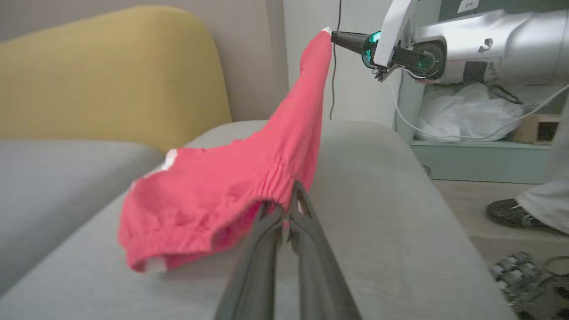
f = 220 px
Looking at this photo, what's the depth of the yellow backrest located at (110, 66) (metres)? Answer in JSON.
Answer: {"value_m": 0.583}
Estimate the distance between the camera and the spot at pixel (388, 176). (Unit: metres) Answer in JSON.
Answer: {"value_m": 0.316}
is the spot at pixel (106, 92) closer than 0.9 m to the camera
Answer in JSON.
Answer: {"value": true}
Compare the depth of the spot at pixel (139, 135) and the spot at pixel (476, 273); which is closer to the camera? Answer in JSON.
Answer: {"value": "spot at pixel (476, 273)"}
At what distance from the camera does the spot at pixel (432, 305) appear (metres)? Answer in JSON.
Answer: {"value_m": 0.165}
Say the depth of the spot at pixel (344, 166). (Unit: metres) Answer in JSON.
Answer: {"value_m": 0.342}
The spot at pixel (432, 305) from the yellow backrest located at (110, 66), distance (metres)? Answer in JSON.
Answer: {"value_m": 0.829}
